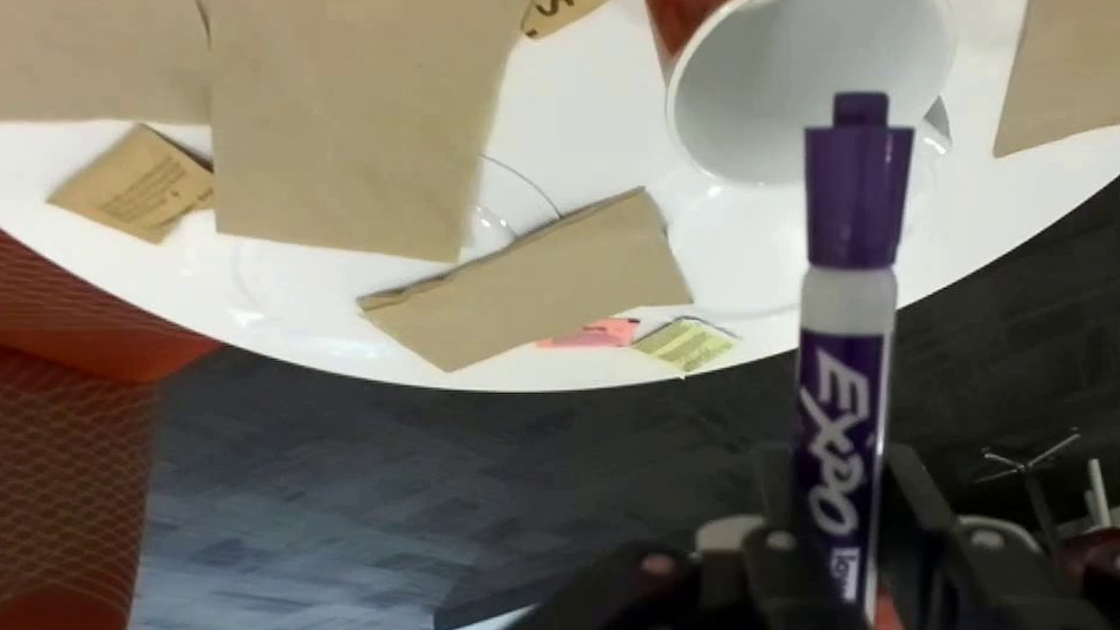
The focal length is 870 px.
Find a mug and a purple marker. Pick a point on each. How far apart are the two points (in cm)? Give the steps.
Mug: at (768, 45), depth ≈ 34.1 cm
Purple marker: at (858, 151), depth ≈ 13.1 cm
Offset in the image plane ≈ 10.5 cm
Depth offset = 34.1 - 13.1 = 21.0 cm
Straight-line distance = √(offset in the image plane² + depth offset²) = √(10.5² + 21.0²) = 23.5 cm
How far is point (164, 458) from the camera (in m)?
2.203
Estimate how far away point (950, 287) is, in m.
2.147
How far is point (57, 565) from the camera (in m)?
1.075
